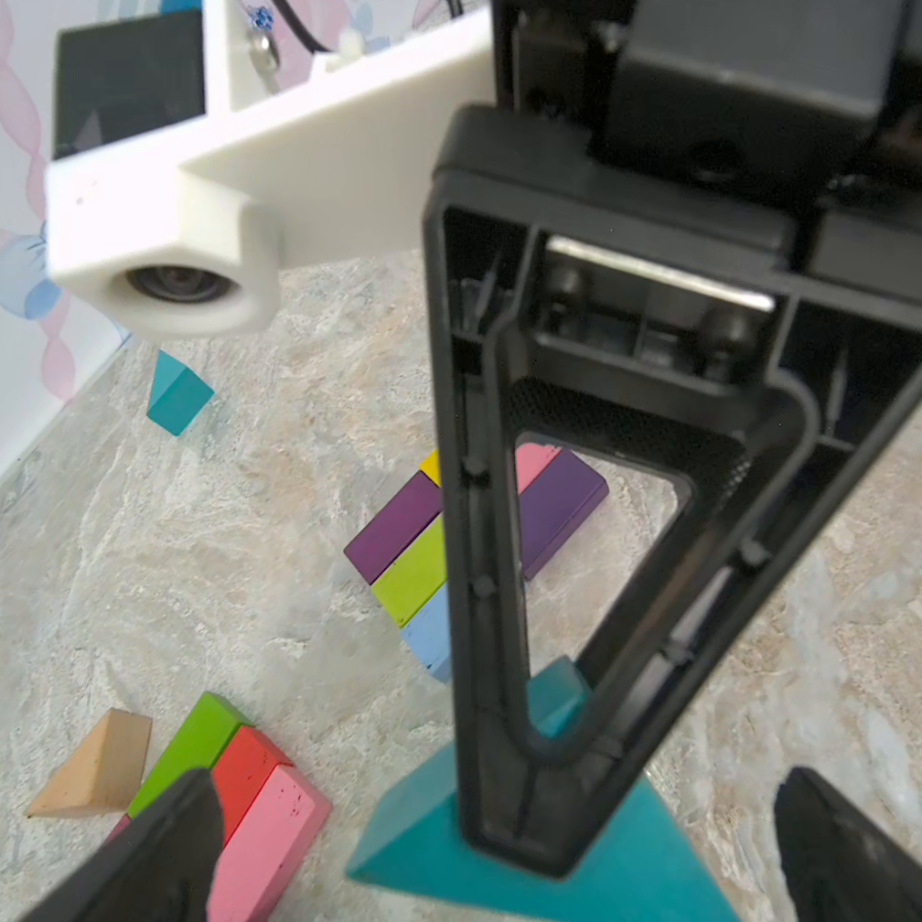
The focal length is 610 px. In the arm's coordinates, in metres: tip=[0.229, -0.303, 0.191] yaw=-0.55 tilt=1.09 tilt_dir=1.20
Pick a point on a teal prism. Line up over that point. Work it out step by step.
Teal prism: pixel (670, 898)
Going straight down, the gripper lands at: (502, 790)
Gap right in the image ≈ 0.021 m
Gap up in the image ≈ -0.013 m
Image right, in the arm's axes = (cos(yaw), sin(yaw)) = (cos(-0.55), sin(-0.55)) = (0.853, -0.523)
Image up, in the arm's axes = (-sin(yaw), cos(yaw)) = (0.523, 0.853)
Move = gap right × image right + gap up × image up = 0.021 × (0.853, -0.523) + (-0.013) × (0.523, 0.853) = (0.011, -0.022) m
Goal = tip + move = (0.229, -0.303) + (0.011, -0.022) = (0.240, -0.325) m
Distance to move = √(0.011² + (-0.022)²) = 0.025 m
Lined up already (within 0.02 m)? 0.025 ≥ 0.02, so no
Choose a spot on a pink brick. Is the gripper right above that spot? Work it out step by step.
Pink brick: pixel (264, 846)
Going straight down, the gripper lands at: (502, 790)
Gap right in the image ≈ -0.163 m
Gap up in the image ≈ 0.002 m
Image right, in the arm's axes = (cos(yaw), sin(yaw)) = (cos(-0.55), sin(-0.55)) = (0.853, -0.523)
Image up, in the arm's axes = (-sin(yaw), cos(yaw)) = (0.523, 0.853)
Move = gap right × image right + gap up × image up = -0.163 × (0.853, -0.523) + 0.002 × (0.523, 0.853) = (-0.138, 0.087) m
Goal = tip + move = (0.229, -0.303) + (-0.138, 0.087) = (0.091, -0.216) m
Distance to move = √((-0.138)² + 0.087²) = 0.163 m
Lined up (within 0.02 m)? 0.163 ≥ 0.02, so no
